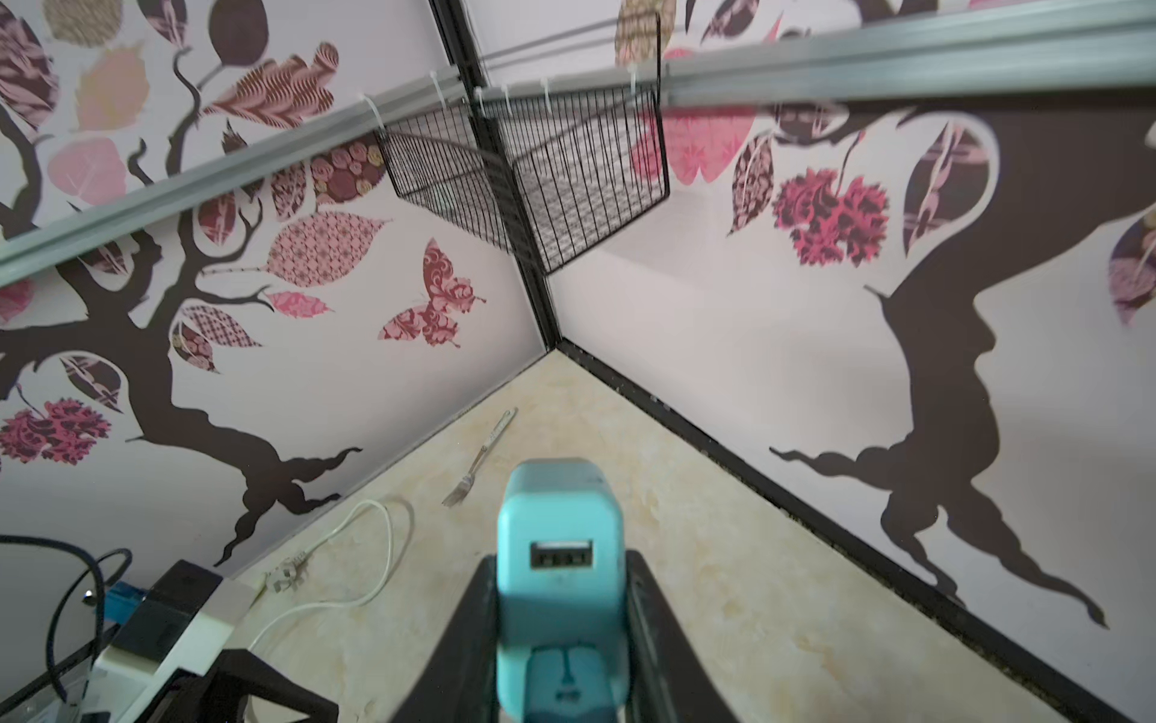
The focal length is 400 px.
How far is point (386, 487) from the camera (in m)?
0.638
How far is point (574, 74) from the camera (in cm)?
41.6
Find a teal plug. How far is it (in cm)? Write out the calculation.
Pixel: (560, 518)
Edge pixels: (498, 592), (625, 587)
Apparent size = √((625 - 498)² + (592 - 587)²) = 127 px
True size ≈ 2.5 cm
Distance from the camera = focal length × true size / apparent size = 400 × 2.5 / 127 = 7.9 cm
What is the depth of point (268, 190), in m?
0.512
